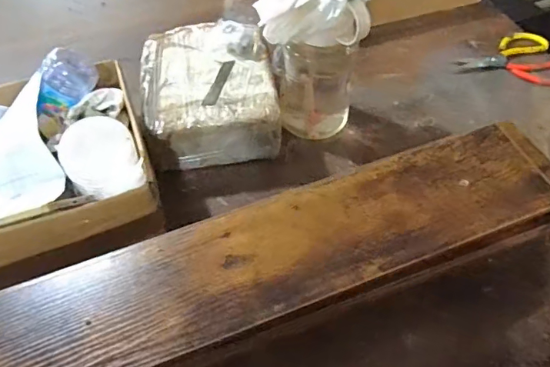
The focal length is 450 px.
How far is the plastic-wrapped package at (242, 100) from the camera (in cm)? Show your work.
Endpoints: (210, 23), (210, 166)
True size ~ 22.9 cm
Apparent size = 166 - 23 = 143 px
Distance = focal length * true size / apparent size = 450 * 22.9 / 143 = 72.1 cm
